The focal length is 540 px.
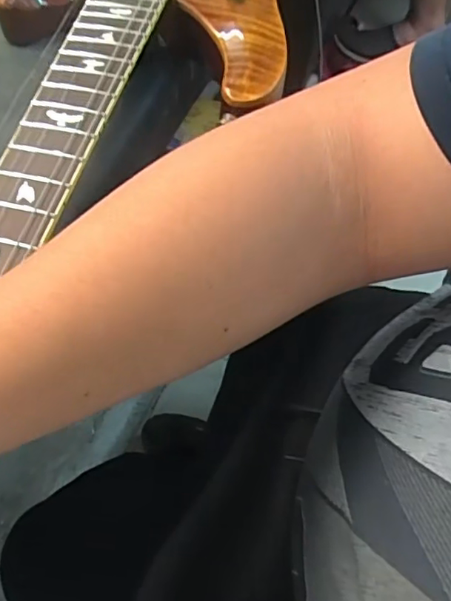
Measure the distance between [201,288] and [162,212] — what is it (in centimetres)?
3.7

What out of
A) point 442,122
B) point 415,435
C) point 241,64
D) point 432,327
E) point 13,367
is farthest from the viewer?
point 241,64

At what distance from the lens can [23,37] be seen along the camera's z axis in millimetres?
445

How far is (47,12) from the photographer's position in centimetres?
43.4

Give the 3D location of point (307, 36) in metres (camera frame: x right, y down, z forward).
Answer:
(0.161, -0.532, 1.138)

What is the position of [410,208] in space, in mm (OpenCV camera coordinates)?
(81, -41, 255)

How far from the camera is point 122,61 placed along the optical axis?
0.366 m

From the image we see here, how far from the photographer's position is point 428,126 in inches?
9.34

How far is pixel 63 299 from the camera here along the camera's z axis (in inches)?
8.61

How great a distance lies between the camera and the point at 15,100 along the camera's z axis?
16.39 inches

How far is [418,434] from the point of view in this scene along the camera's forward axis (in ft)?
0.977

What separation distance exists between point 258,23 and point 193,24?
0.161ft

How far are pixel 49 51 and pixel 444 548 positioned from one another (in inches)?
17.45

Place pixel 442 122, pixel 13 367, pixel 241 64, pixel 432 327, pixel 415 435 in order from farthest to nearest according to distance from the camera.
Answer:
pixel 241 64, pixel 432 327, pixel 415 435, pixel 442 122, pixel 13 367

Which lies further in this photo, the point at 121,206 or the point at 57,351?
the point at 121,206

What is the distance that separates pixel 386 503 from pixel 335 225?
5.92 inches

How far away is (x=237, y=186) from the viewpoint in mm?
244

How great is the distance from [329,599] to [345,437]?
93 millimetres

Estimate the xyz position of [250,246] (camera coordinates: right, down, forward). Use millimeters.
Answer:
(10, -24, 243)

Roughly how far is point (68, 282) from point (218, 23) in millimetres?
278

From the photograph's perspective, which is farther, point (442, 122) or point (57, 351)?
point (442, 122)

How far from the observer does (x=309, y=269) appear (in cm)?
27.0

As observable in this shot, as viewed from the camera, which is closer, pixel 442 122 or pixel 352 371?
pixel 442 122
